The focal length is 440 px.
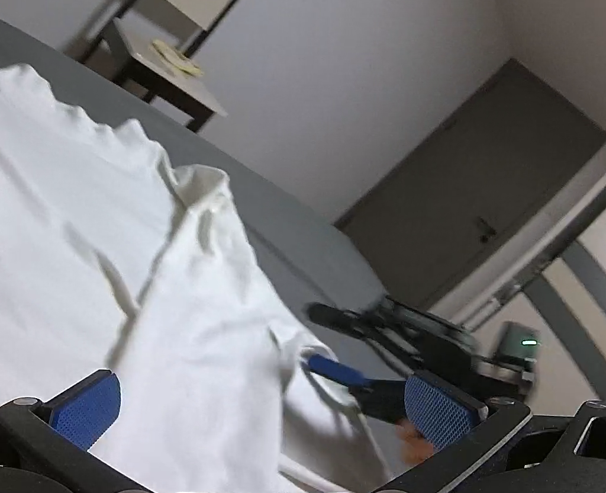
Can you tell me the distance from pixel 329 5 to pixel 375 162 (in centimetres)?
122.9

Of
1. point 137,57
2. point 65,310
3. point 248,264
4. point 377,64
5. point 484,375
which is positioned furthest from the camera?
point 377,64

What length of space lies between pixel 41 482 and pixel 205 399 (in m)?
0.206

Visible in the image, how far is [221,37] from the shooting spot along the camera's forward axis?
68.65 inches

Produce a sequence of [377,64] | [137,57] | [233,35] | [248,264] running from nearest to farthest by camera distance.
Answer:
[248,264], [137,57], [233,35], [377,64]

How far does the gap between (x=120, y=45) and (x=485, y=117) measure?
96.93 inches

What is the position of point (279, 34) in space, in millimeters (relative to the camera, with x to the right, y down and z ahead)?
(-90, -967, 1881)

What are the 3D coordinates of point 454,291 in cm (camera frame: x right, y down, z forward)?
(91.9, 26.3, 260.2)

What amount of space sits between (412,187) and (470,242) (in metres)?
0.565

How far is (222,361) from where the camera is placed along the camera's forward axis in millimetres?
298

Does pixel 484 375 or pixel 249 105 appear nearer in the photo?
pixel 484 375

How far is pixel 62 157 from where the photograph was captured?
306 millimetres

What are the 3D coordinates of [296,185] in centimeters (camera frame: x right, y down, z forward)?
(-3.5, -36.8, 268.4)

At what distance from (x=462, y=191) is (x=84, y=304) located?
2.834 meters

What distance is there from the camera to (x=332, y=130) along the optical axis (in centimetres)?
250.2

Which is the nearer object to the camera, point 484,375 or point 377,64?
point 484,375

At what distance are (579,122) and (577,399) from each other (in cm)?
180.1

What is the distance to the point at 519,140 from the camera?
2.680 metres

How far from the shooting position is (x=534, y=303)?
77.37 inches

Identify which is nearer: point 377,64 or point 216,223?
point 216,223

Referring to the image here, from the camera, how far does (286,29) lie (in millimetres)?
1880

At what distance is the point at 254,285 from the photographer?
1.387 feet

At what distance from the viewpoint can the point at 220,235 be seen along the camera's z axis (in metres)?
0.437
